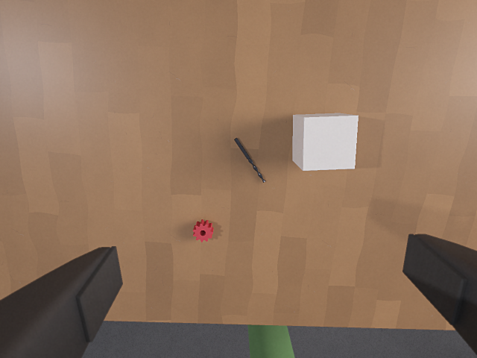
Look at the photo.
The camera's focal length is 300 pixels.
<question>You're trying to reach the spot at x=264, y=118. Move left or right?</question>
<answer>Right.</answer>
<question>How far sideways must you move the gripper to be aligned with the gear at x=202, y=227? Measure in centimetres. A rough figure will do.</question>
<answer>4 centimeters to the left.</answer>
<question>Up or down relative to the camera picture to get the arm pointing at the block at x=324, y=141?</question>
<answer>Up.</answer>
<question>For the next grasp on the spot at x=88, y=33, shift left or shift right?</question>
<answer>Left.</answer>
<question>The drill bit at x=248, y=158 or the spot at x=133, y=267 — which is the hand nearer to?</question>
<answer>The drill bit at x=248, y=158.</answer>
